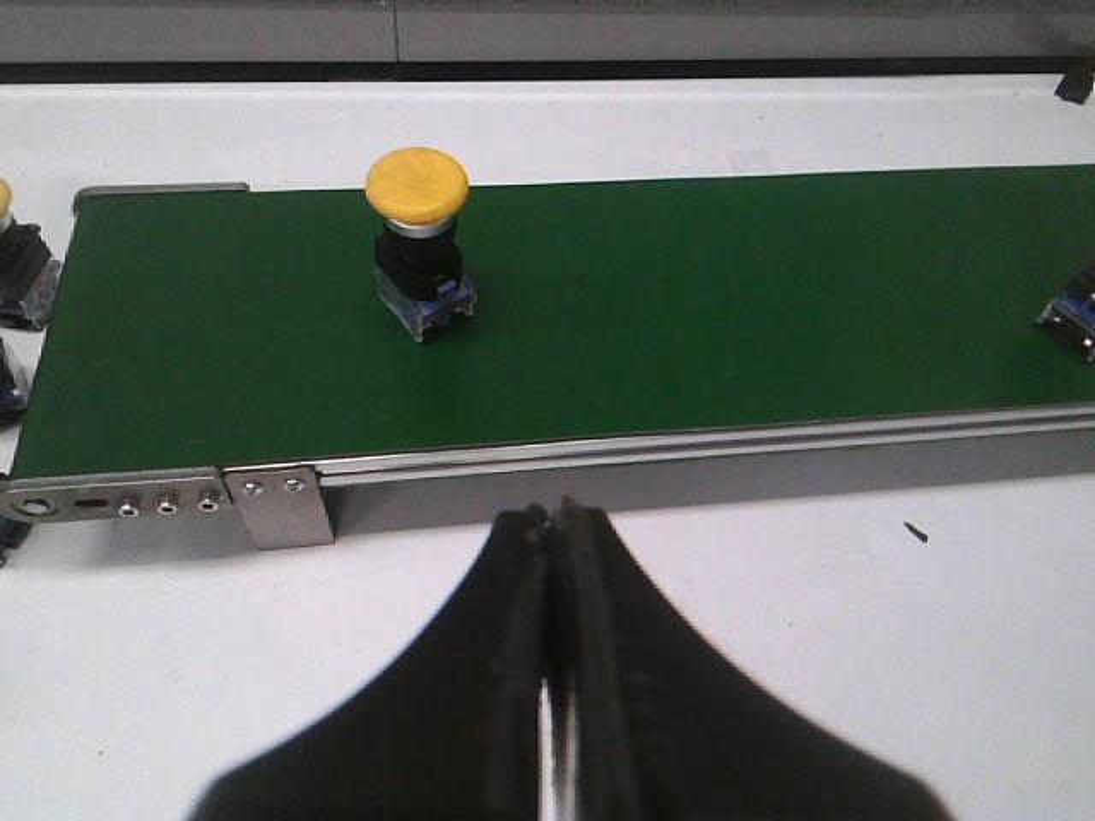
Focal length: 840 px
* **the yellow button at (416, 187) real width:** 3.6cm
